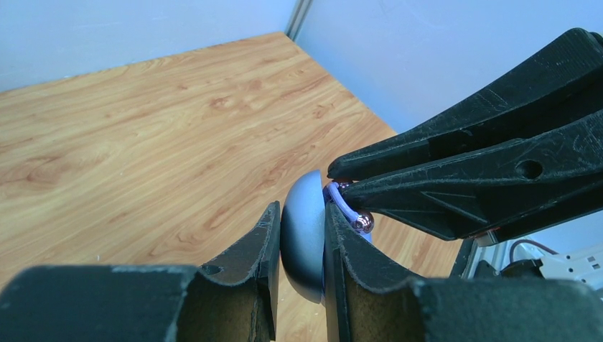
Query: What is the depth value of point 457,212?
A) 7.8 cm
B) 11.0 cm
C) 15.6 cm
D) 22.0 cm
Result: C
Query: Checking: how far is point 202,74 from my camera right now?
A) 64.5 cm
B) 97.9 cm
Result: A
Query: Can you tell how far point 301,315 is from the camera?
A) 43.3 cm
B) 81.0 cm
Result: A
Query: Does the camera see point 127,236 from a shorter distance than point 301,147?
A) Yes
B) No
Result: A
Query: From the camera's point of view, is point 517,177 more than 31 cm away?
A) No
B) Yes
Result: A
